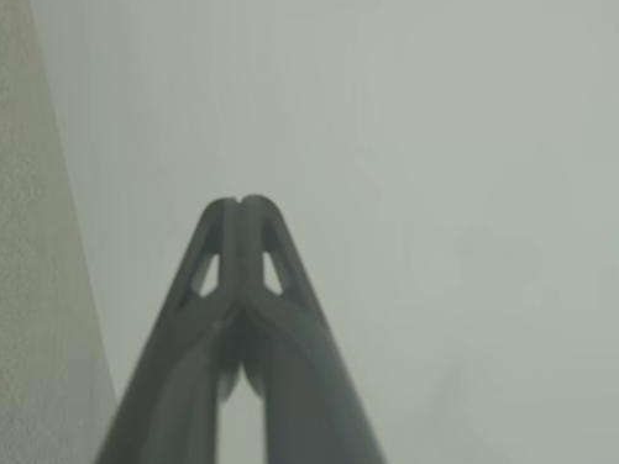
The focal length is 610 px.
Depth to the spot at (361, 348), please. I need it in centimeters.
91.2 cm.
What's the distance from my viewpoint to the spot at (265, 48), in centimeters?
60.3 cm.
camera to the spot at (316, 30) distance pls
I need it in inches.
23.4 in.
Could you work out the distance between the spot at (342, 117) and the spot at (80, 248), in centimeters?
34.3 cm.
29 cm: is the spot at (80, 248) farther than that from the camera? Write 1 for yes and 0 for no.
1
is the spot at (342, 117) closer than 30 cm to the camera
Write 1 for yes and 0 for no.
0
